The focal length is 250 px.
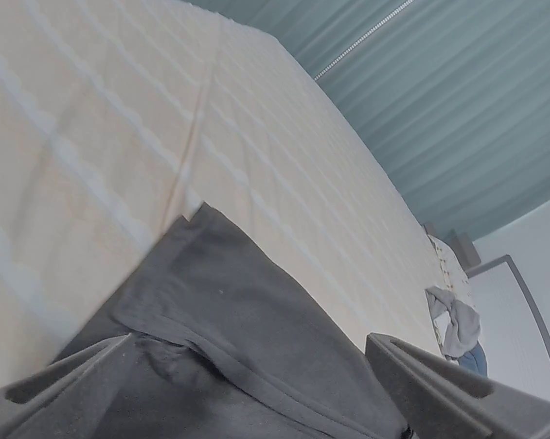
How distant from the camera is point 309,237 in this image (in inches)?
13.10

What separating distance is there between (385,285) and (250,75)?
1.684ft

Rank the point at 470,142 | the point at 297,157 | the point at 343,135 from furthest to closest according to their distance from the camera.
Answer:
1. the point at 470,142
2. the point at 343,135
3. the point at 297,157

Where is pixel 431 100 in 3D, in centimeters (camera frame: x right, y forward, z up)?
(95.4, 131.9, 70.8)

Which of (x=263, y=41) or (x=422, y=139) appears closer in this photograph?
(x=263, y=41)

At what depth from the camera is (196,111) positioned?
27.6 cm

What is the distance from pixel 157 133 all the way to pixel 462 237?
2.183 metres

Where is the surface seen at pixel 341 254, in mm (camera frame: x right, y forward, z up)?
(102, 382, -54)

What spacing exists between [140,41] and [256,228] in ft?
0.965

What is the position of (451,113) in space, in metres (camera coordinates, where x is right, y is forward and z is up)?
(1.097, 1.324, 0.639)

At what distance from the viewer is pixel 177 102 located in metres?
0.260

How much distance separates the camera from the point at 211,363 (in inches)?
5.71

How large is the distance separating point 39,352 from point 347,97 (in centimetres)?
168.3

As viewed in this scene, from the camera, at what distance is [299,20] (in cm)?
124.7

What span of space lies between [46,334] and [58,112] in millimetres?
160

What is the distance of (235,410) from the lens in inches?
5.54

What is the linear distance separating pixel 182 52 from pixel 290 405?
456 millimetres

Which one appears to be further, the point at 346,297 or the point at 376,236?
the point at 376,236

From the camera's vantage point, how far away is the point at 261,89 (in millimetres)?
495

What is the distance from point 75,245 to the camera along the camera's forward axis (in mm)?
120

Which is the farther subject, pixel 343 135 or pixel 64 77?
pixel 343 135

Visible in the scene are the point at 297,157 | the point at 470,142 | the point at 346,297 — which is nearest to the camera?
the point at 346,297

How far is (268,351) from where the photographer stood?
0.580 ft
